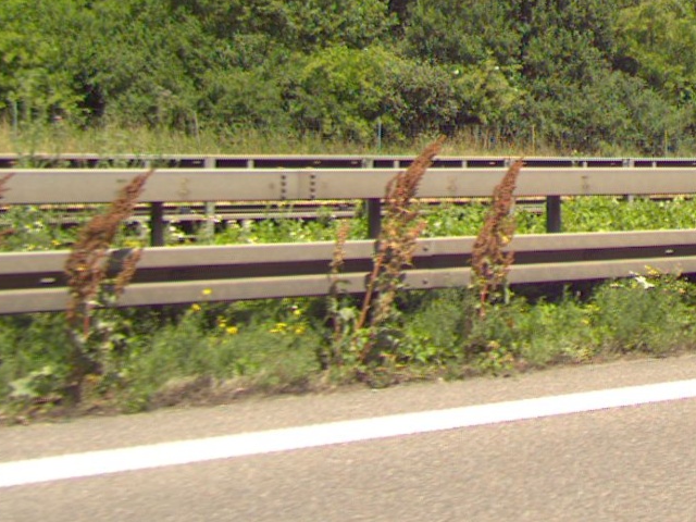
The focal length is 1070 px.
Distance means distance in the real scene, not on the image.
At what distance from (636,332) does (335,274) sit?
77.1 inches

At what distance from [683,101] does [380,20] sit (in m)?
11.8

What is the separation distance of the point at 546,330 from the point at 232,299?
6.29 feet

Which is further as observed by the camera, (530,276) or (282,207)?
(282,207)

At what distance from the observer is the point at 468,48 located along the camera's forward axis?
3735 centimetres

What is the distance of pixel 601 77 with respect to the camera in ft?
128

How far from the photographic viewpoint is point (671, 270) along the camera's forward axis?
7.62 metres

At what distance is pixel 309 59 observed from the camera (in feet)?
113

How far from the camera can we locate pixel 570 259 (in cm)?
704

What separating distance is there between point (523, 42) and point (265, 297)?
31.7 m

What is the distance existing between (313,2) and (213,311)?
3060cm

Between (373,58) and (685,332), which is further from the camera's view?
(373,58)

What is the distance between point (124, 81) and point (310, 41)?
7.19m

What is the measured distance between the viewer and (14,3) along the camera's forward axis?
35.2 m

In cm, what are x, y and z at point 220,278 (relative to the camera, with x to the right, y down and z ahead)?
(-69, 8, 630)

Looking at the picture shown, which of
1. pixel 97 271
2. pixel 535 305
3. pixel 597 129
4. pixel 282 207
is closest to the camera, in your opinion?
pixel 97 271

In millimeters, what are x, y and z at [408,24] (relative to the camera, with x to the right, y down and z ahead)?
(2139, -8101, 38142)

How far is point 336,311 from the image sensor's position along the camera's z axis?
703cm

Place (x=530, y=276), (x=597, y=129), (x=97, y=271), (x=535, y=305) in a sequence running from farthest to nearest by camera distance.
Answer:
(x=597, y=129) > (x=530, y=276) > (x=535, y=305) > (x=97, y=271)

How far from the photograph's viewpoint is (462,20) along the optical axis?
126ft

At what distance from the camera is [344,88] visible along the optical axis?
115 feet

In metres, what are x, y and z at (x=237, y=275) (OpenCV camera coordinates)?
(-0.59, 0.07, 6.31)
